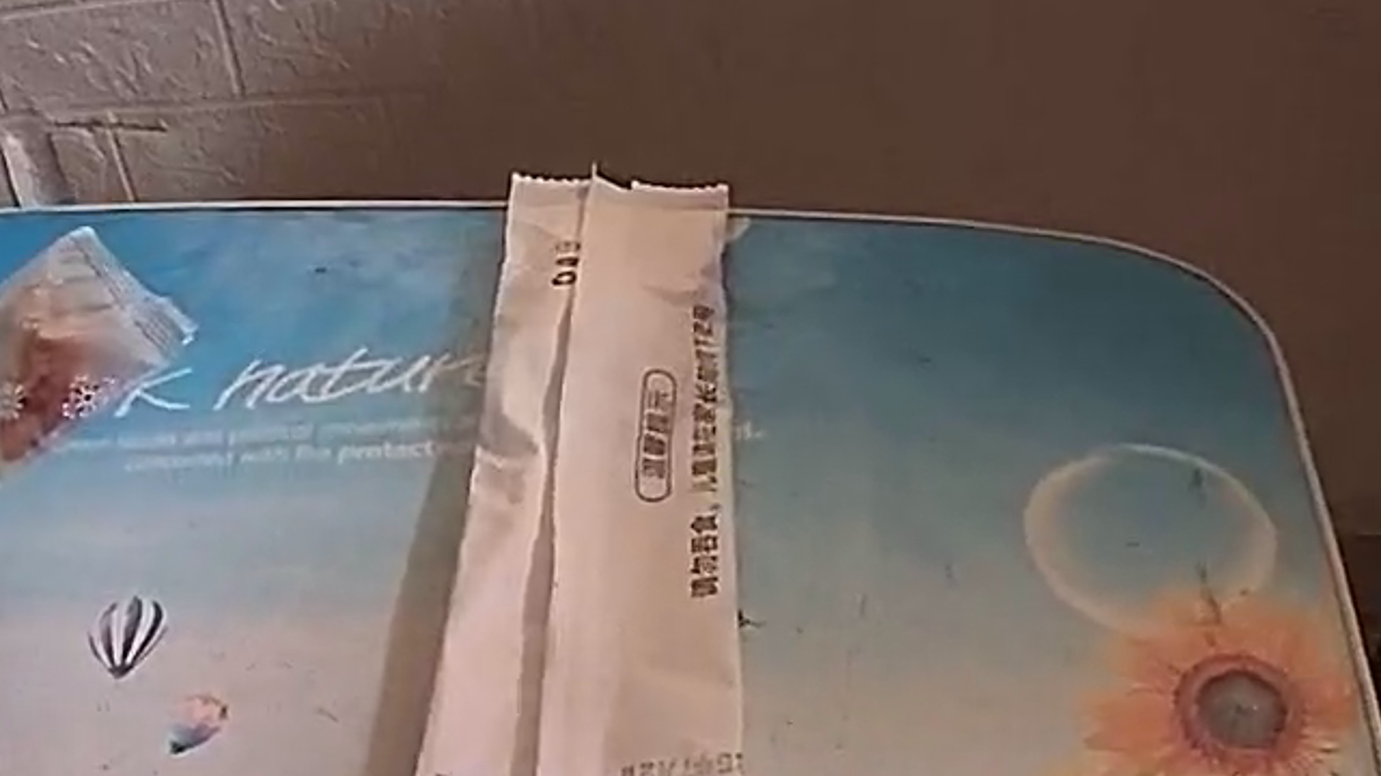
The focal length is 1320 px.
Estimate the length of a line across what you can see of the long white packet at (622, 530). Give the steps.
Real size ≈ 3.2 cm
Opposite edges: (552, 528), (733, 535)
Size in pixels = √((733 - 552)² + (535 - 528)²) = 181 px
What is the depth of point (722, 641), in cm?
22.0
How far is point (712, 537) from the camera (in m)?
0.24
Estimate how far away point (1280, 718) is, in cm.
21.2
